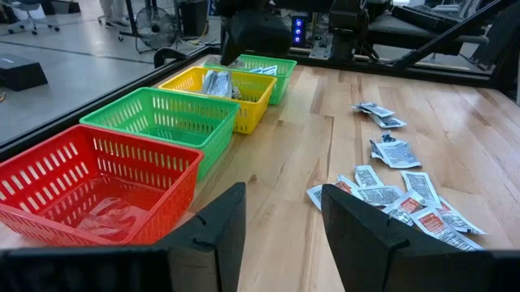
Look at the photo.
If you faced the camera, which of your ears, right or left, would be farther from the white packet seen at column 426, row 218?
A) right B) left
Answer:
A
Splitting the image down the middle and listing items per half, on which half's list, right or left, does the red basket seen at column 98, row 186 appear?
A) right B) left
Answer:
B
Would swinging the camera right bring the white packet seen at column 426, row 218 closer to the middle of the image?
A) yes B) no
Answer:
A
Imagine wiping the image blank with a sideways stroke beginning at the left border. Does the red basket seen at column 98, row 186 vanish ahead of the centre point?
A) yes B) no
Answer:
A
